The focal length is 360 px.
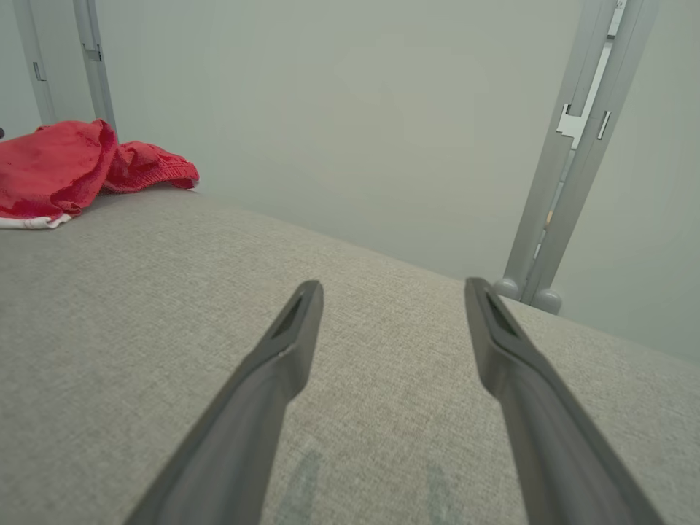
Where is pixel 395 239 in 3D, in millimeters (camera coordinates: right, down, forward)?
(81, -41, 635)

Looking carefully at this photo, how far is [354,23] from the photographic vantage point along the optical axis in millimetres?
538

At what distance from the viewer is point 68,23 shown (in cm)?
78.4

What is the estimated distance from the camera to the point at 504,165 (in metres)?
0.499

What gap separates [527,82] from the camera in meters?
0.447

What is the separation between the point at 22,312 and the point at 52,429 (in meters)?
0.095

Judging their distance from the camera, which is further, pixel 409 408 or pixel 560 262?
pixel 560 262

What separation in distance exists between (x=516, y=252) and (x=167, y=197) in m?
0.474

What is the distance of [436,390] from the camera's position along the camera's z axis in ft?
0.569

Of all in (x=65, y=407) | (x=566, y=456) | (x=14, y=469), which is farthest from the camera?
(x=65, y=407)

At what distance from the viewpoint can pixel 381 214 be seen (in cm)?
63.2

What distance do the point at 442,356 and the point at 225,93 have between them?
2.296 ft

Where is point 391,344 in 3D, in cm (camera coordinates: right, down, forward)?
(2.3, 4.6, 20.2)

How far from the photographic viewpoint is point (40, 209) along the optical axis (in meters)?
0.307

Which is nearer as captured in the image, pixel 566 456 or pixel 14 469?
pixel 566 456

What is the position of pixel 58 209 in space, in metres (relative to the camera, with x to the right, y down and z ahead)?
(-0.240, -0.044, 0.311)

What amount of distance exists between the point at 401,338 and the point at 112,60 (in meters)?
0.988

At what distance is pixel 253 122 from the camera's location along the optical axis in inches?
27.67

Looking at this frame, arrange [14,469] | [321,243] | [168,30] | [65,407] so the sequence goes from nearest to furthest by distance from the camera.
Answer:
[14,469]
[65,407]
[321,243]
[168,30]

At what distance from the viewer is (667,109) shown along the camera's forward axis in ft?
1.263

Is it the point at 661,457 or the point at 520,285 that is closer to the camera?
the point at 661,457

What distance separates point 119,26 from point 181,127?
25.0cm

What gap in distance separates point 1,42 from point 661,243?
1181 mm
